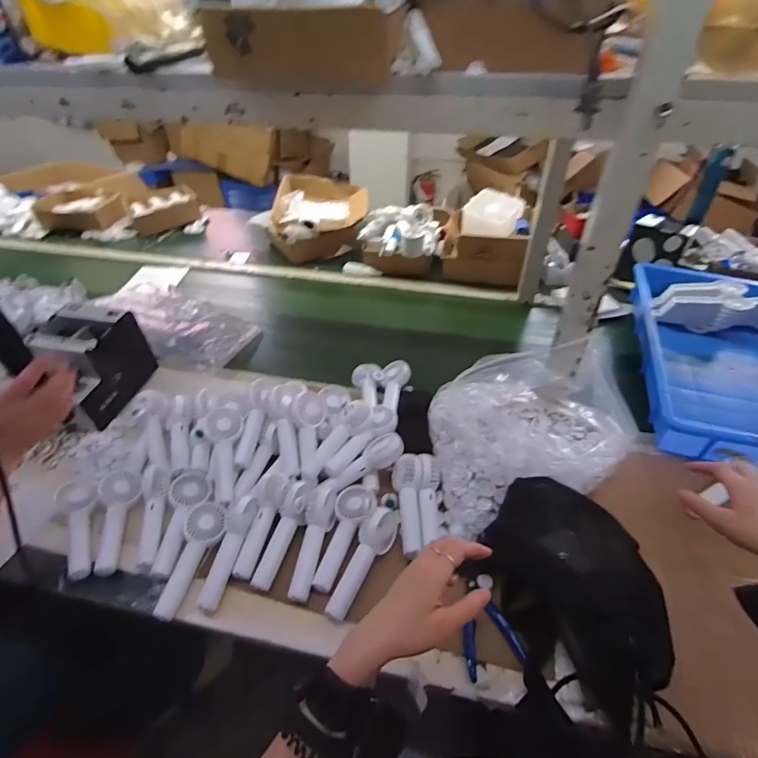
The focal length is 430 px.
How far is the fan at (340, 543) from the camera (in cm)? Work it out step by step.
Opposite edges: (366, 487), (312, 588)
Actual size ≈ 15.5 cm
Size in pixels = √((366 - 312)² + (588 - 487)²) = 115 px
Depth = focal length × actual size / size in pixels = 430 × 15.5 / 115 = 58.0 cm
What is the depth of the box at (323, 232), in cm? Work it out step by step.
Opposite edges: (269, 214), (367, 214)
Actual size ≈ 29.1 cm
Size in pixels = 367 - 269 = 98 px
Depth = focal length × actual size / size in pixels = 430 × 29.1 / 98 = 127.7 cm
